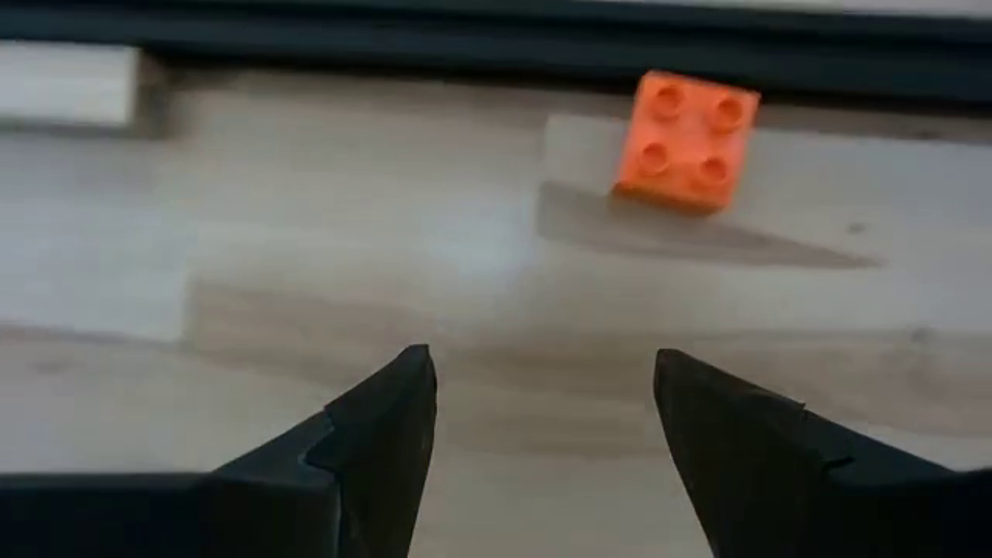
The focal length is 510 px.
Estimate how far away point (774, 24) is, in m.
0.142
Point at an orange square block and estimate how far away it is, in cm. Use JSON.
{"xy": [685, 141], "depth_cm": 14.2}
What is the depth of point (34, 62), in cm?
16.8
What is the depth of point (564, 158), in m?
0.165
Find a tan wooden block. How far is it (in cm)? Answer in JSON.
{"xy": [62, 84], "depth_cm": 16.7}
